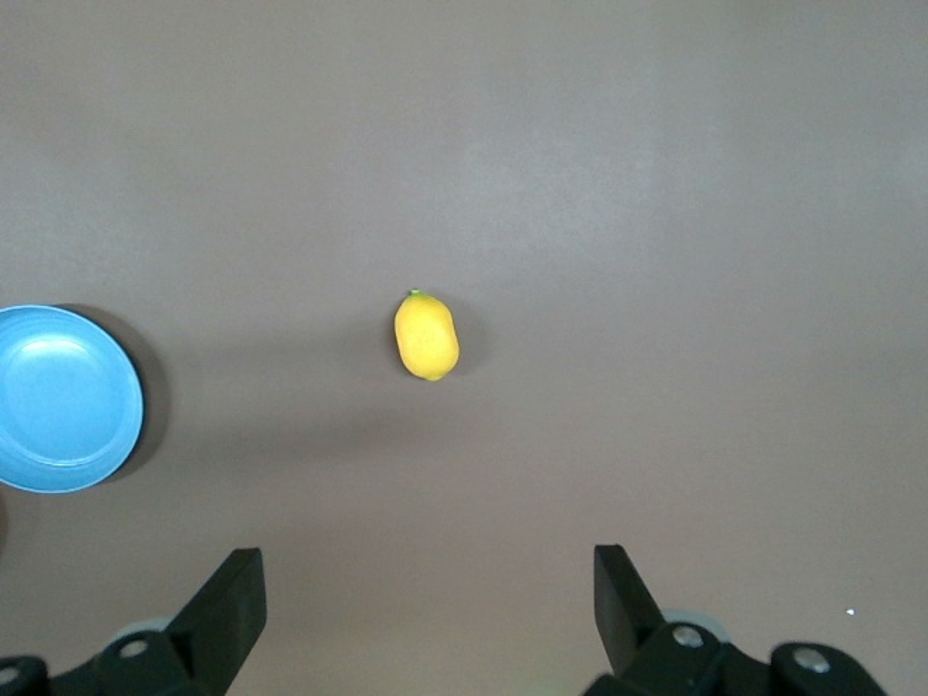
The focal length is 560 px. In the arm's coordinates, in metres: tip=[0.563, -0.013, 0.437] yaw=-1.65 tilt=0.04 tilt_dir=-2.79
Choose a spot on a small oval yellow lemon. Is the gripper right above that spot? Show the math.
Small oval yellow lemon: at (427, 340)
Going straight down, the gripper lands at: (446, 353)
Error right in the image ≈ -0.019 m
Error up in the image ≈ 0.015 m
Image right, in the arm's axes = (cos(yaw), sin(yaw)) = (cos(-1.65), sin(-1.65)) = (-0.079, -0.997)
Image up, in the arm's axes = (-sin(yaw), cos(yaw)) = (0.997, -0.079)
Move = error right × image right + error up × image up = -0.019 × (-0.079, -0.997) + 0.015 × (0.997, -0.079) = (0.016, 0.018) m
Target = tip + move = (0.563, -0.013) + (0.016, 0.018) = (0.579, 0.005) m
Distance to move = √(0.016² + 0.018²) = 0.024 m
Lined up (within 0.02 m)? 0.024 ≥ 0.02, so no
